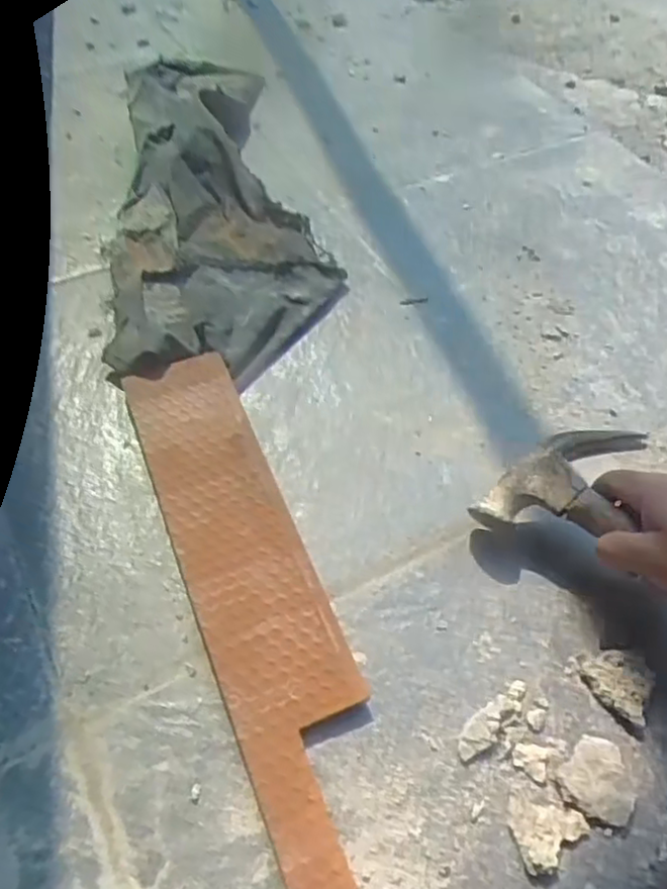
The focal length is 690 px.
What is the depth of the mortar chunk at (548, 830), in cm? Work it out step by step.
Edge pixels: (549, 802), (549, 875)
Real size ≈ 4.2 cm
Apparent size = 875 - 802 = 73 px
Depth = focal length · real size / apparent size = 690 · 4.2 / 73 = 39.7 cm
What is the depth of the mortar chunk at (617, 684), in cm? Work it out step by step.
Edge pixels: (587, 654), (642, 729)
Real size ≈ 6.0 cm
Apparent size = √((642 - 587)² + (729 - 654)²) = 93 px
Depth = focal length · real size / apparent size = 690 · 6.0 / 93 = 44.5 cm
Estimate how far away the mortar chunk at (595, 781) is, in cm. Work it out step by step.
Edge pixels: (557, 768), (628, 823)
Real size ≈ 5.3 cm
Apparent size = √((628 - 557)² + (823 - 768)²) = 90 px
Depth = focal length · real size / apparent size = 690 · 5.3 / 90 = 40.6 cm
